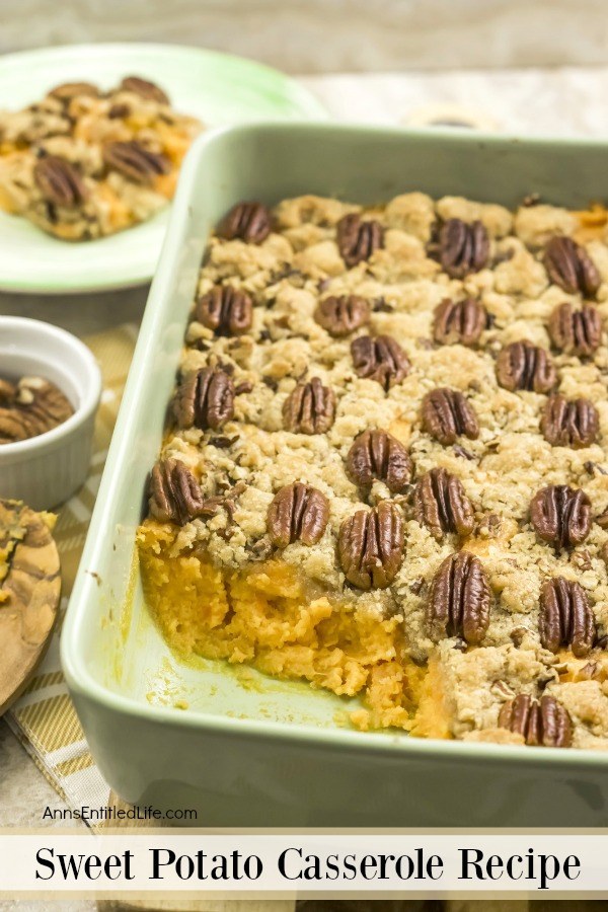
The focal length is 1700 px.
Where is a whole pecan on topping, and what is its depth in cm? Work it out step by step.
Position in the image: (372, 546)
Edges: (362, 588), (382, 501)
Size in the image = sqrt((382 - 362)^2 + (588 - 501)^2) = 89 px
Real size: about 2.6 cm
Depth = focal length * real size / size in the image = 1700 * 2.6 / 89 = 49.7 cm
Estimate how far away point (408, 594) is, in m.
0.49
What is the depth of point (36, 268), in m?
0.62
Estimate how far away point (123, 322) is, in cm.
63.6
